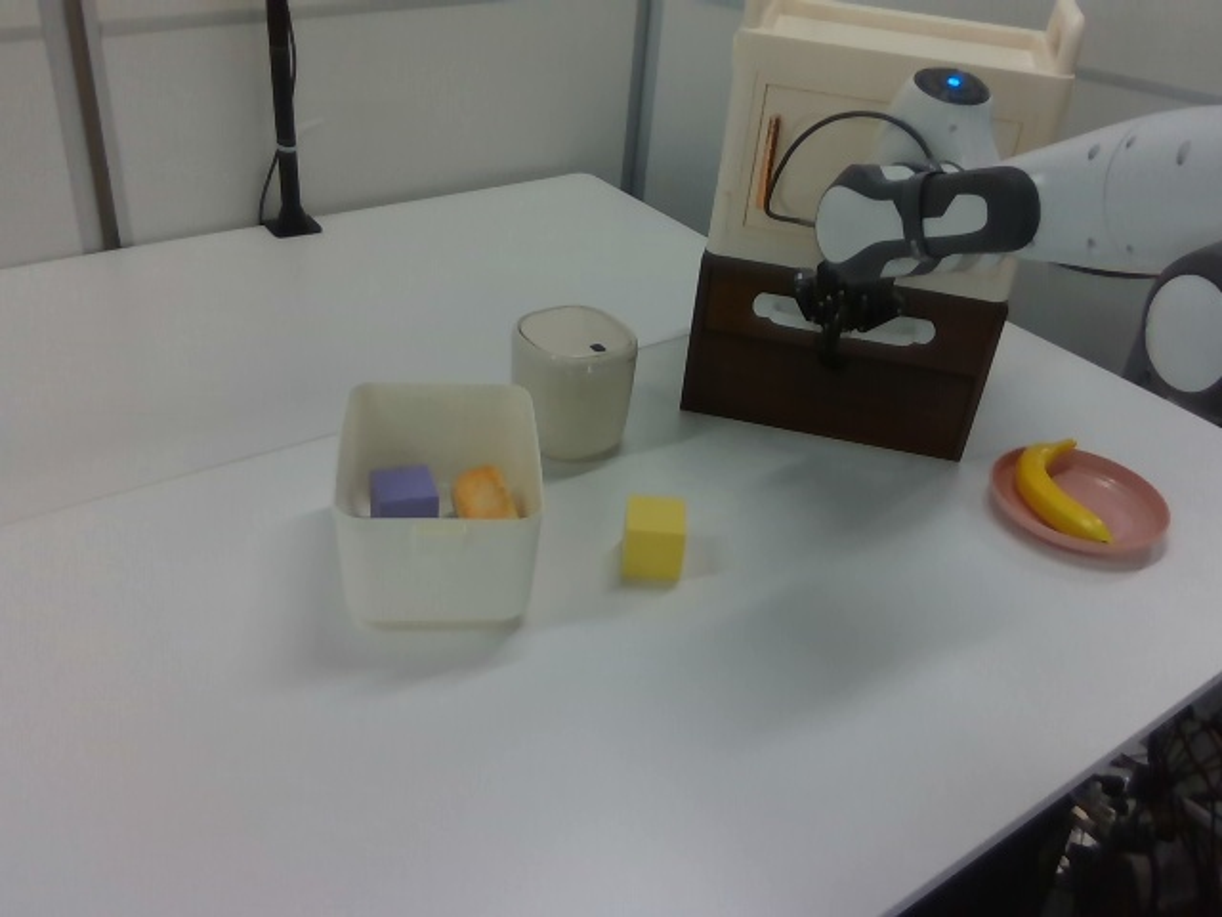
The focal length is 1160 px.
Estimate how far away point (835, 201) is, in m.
0.989
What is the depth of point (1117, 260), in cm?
79.5
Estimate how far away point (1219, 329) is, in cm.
63.7
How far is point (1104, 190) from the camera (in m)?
0.779
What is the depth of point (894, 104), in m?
1.043
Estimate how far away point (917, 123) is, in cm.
102.1
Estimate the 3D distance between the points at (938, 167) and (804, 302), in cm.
27.1
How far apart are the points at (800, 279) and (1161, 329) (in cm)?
58.2
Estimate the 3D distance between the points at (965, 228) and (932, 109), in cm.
19.2
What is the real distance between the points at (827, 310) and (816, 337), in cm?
5.6
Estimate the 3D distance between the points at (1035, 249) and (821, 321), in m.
0.444
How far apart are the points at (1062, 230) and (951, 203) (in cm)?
9.1
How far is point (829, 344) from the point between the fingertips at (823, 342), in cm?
1.2
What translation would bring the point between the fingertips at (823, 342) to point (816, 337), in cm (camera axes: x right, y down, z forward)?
-1.1, -0.5, -1.5
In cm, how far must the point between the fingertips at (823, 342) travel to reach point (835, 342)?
2.1
